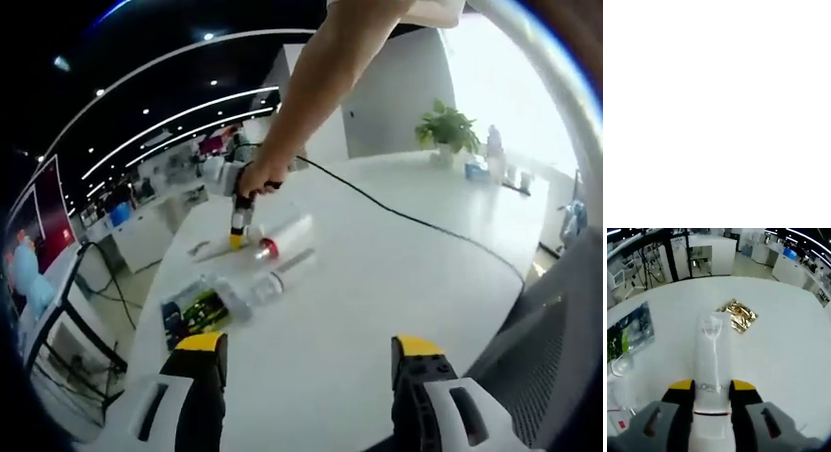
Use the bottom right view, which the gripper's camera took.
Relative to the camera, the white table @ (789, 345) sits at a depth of 163 mm.
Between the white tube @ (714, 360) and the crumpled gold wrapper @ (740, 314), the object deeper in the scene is the crumpled gold wrapper.
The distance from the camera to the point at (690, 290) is 202 mm.
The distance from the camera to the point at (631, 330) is 139 mm.
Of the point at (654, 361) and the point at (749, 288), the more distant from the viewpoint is the point at (749, 288).
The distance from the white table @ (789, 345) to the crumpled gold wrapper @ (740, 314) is 118 mm.
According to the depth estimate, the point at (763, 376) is 134 mm from the camera.
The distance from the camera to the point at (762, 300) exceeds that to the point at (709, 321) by 60 mm.
